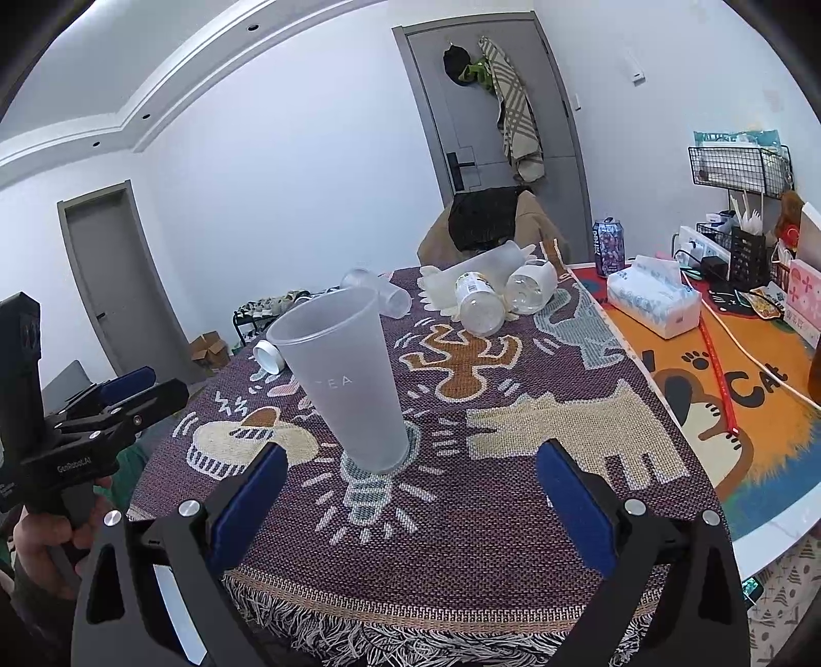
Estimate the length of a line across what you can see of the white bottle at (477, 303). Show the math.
Real span ~ 5.8 cm
Edges: (459, 313), (496, 295)
Span in the image = sqrt((496 - 459)**2 + (313 - 295)**2) = 41 px
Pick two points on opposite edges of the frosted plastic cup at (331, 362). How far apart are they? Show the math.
Real span ~ 14.6 cm
Edges: (317, 296), (352, 460)
Span in the image = sqrt((352 - 317)**2 + (460 - 296)**2) = 168 px
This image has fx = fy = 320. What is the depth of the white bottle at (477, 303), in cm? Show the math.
Distance from the camera = focal length * real span / span in the image = 320 * 5.8 / 41 = 45.3 cm
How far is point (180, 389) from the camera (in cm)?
14.6
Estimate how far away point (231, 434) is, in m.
0.368
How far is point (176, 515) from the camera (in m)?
0.057
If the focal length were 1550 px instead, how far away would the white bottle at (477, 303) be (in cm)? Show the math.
Distance from the camera = focal length * real span / span in the image = 1550 * 5.8 / 41 = 219.3 cm
